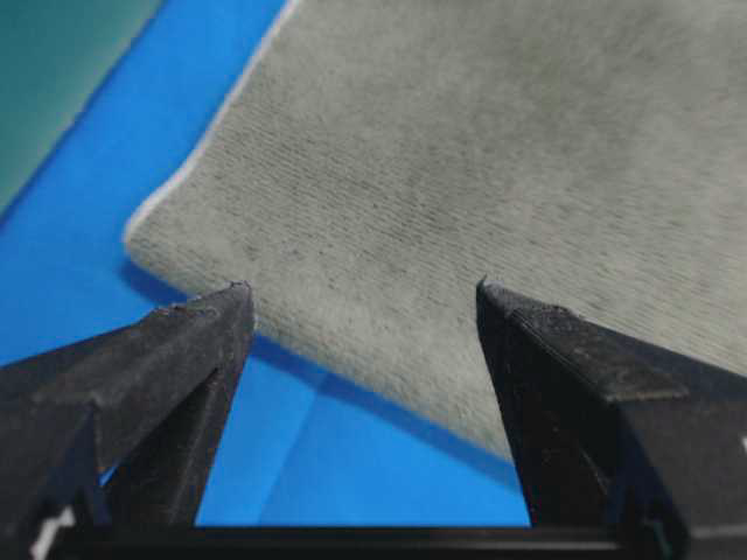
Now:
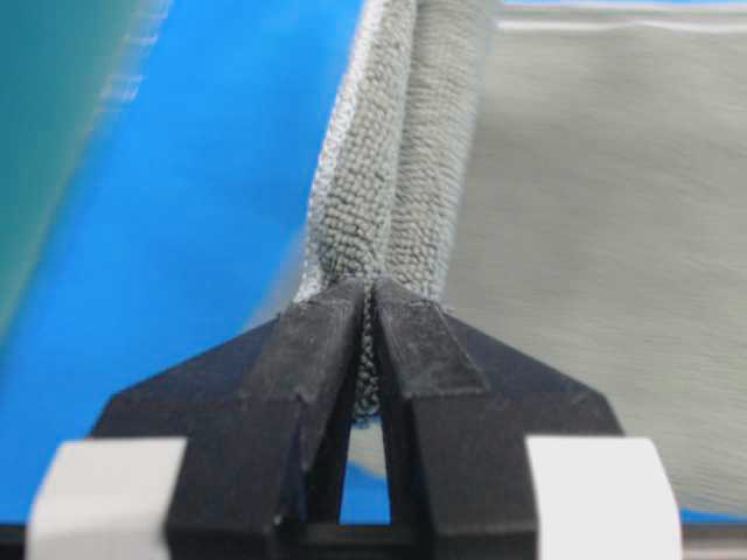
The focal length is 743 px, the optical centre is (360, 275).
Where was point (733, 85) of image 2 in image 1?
out of view
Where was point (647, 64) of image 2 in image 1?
out of view
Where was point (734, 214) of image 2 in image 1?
out of view
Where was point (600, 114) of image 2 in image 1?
out of view
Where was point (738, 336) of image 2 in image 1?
out of view
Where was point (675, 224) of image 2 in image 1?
out of view
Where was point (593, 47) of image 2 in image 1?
out of view
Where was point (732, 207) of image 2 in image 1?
out of view
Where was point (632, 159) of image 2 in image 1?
out of view
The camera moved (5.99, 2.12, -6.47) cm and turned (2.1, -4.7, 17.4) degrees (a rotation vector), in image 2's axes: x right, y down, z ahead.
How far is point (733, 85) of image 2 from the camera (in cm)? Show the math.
Same point in image 1: out of view, so can't triangulate
Depth by eye ≈ 30.7 cm
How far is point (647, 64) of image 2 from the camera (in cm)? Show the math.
Same point in image 1: out of view, so can't triangulate
Depth by eye ≈ 31.8 cm
